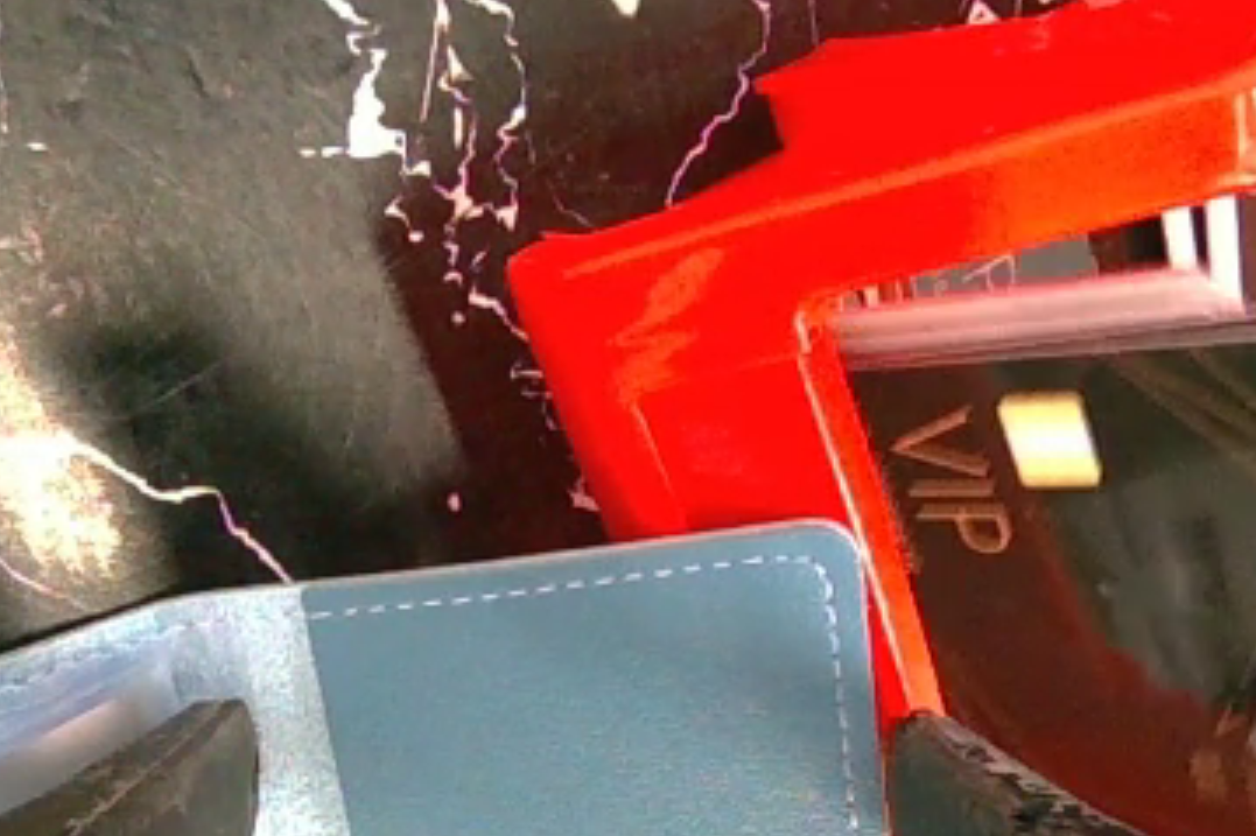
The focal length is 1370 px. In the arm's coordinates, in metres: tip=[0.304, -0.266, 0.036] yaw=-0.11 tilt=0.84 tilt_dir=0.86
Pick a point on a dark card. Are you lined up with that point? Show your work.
Dark card: pixel (1128, 522)
Where the gripper would land if lowered straight down: (561, 738)
Error right in the image ≈ 0.051 m
Error up in the image ≈ 0.025 m
Image right, in the arm's axes = (cos(yaw), sin(yaw)) = (cos(-0.11), sin(-0.11)) = (0.994, -0.110)
Image up, in the arm's axes = (-sin(yaw), cos(yaw)) = (0.110, 0.994)
Move = error right × image right + error up × image up = 0.051 × (0.994, -0.110) + 0.025 × (0.110, 0.994) = (0.053, 0.019) m
Target = tip + move = (0.304, -0.266) + (0.053, 0.019) = (0.357, -0.247) m
Distance to move = √(0.053² + 0.019²) = 0.056 m
Lined up (within 0.02 m)? 0.056 ≥ 0.02, so no
